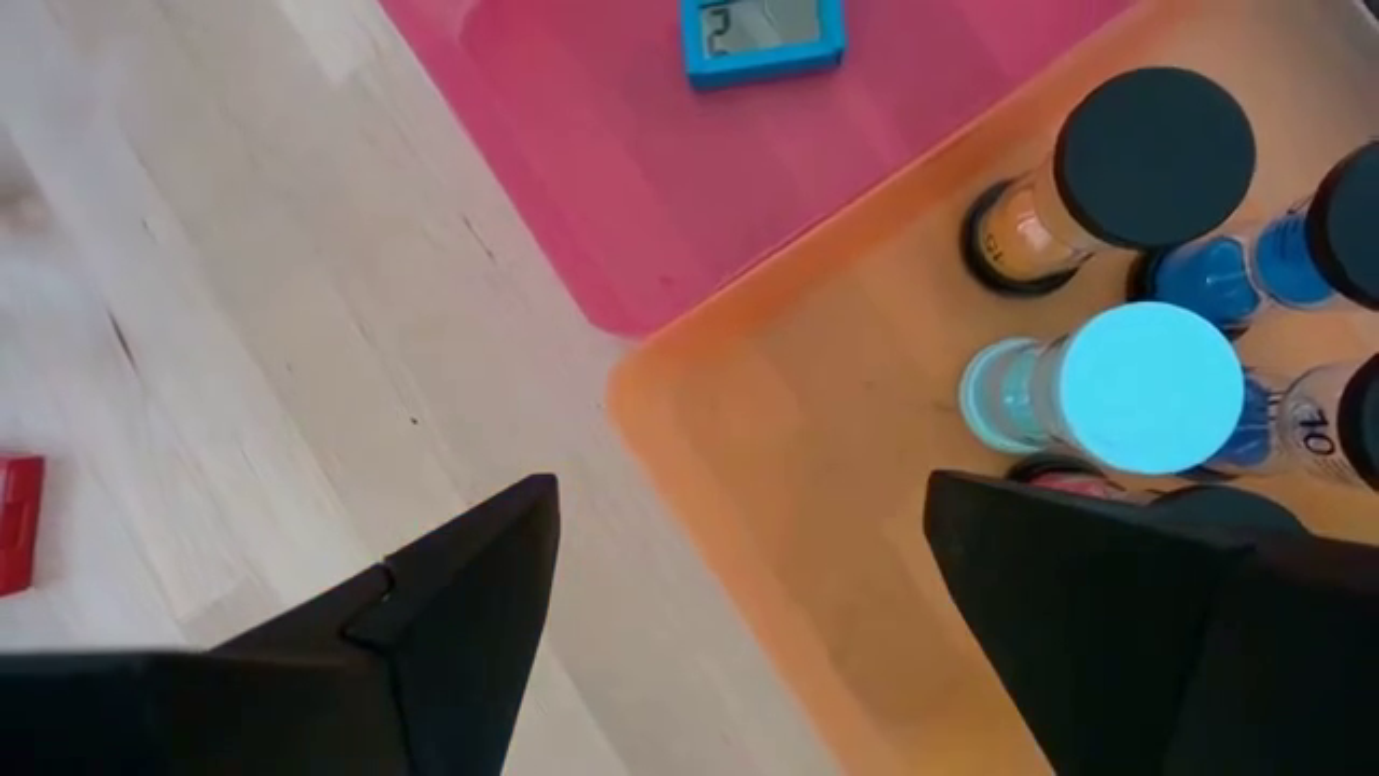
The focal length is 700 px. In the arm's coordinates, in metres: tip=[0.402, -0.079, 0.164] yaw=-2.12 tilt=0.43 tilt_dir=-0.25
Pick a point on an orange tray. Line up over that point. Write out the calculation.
Orange tray: at (783, 399)
Where the gripper would land: (771, 456)
Gap right in the picture ≈ 0.005 m
Gap up in the picture ≈ 0.023 m
Picture right, in the arm's axes = (cos(yaw), sin(yaw)) = (cos(-2.12), sin(-2.12)) = (-0.522, -0.853)
Picture up, in the arm's axes = (-sin(yaw), cos(yaw)) = (0.853, -0.522)
Move = gap right × picture right + gap up × picture up = 0.005 × (-0.522, -0.853) + 0.023 × (0.853, -0.522) = (0.017, -0.016) m
Goal = tip + move = (0.402, -0.079) + (0.017, -0.016) = (0.419, -0.095) m
Length of the move = √(0.017² + (-0.016)²) = 0.023 m
Already lined up (within 0.02 m)? 0.023 ≥ 0.02, so no
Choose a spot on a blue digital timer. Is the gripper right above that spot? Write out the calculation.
Blue digital timer: at (755, 39)
Where the gripper would land: (771, 456)
Gap right in the picture ≈ -0.005 m
Gap up in the picture ≈ 0.165 m
Picture right, in the arm's axes = (cos(yaw), sin(yaw)) = (cos(-2.12), sin(-2.12)) = (-0.522, -0.853)
Picture up, in the arm's axes = (-sin(yaw), cos(yaw)) = (0.853, -0.522)
Move = gap right × picture right + gap up × picture up = -0.005 × (-0.522, -0.853) + 0.165 × (0.853, -0.522) = (0.143, -0.082) m
Goal = tip + move = (0.402, -0.079) + (0.143, -0.082) = (0.545, -0.161) m
Length of the move = √(0.143² + (-0.082)²) = 0.165 m
Lined up (within 0.02 m)? 0.165 ≥ 0.02, so no
